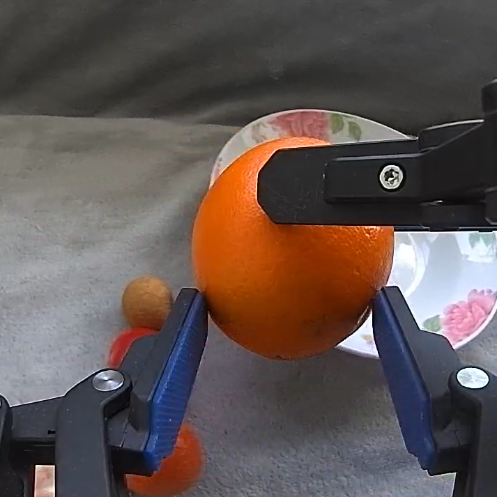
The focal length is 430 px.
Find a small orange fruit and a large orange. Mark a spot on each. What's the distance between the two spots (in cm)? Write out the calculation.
Small orange fruit: at (180, 470), depth ≈ 12.0 cm
Large orange: at (289, 291), depth ≈ 10.5 cm
Gap in the image plane ≈ 7.9 cm
Depth gap = 12.0 - 10.5 = 1.5 cm
Straight-line distance = sqrt(gap in the image plane^2 + depth gap^2) = sqrt(7.9^2 + 1.5^2) = 8.0 cm
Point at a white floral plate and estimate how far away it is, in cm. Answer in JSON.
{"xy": [447, 275], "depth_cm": 23.8}
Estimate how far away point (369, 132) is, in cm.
29.7
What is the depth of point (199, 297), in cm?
11.1
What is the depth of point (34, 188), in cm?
21.1
